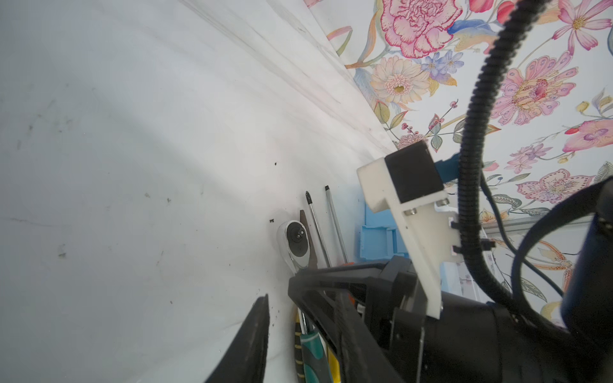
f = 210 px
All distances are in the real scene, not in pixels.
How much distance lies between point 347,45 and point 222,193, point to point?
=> 47.0 cm
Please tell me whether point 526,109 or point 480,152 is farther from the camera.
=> Point 526,109
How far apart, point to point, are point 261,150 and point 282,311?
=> 15.3 cm
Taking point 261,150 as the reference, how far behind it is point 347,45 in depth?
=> 26.1 cm
